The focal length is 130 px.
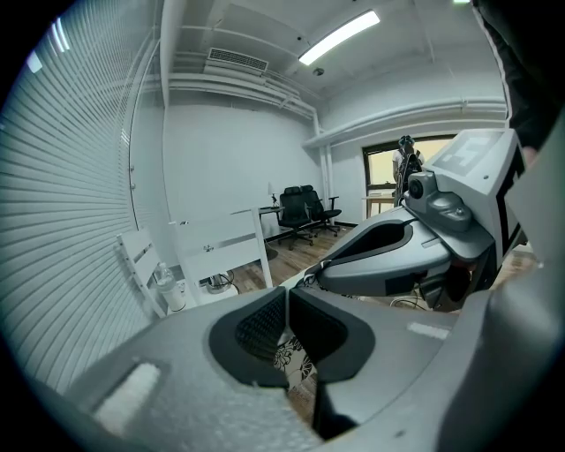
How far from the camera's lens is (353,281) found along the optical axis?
0.09 metres

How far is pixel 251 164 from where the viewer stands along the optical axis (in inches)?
88.72

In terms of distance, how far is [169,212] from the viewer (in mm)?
1446

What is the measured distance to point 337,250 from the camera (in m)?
0.12

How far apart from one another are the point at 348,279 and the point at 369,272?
17mm

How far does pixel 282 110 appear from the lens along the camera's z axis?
257.5cm

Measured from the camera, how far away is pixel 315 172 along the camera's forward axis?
3.29 m

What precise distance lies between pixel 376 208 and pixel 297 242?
5.804ft

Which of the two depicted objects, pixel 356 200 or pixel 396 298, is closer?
pixel 396 298

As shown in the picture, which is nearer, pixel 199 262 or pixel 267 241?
pixel 199 262

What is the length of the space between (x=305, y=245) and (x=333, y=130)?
90.46 inches

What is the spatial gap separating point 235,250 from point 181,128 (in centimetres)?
228.3

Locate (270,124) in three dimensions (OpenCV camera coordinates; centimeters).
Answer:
(-28.7, -204.7, 242.1)

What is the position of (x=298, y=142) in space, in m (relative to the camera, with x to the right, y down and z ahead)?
(0.349, -1.890, 2.905)

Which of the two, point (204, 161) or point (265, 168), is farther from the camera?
point (265, 168)

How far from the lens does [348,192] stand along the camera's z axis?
9.753 feet

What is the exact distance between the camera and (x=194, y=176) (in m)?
1.72

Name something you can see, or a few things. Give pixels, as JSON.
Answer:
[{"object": "flower-print fabric", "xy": [289, 357]}]
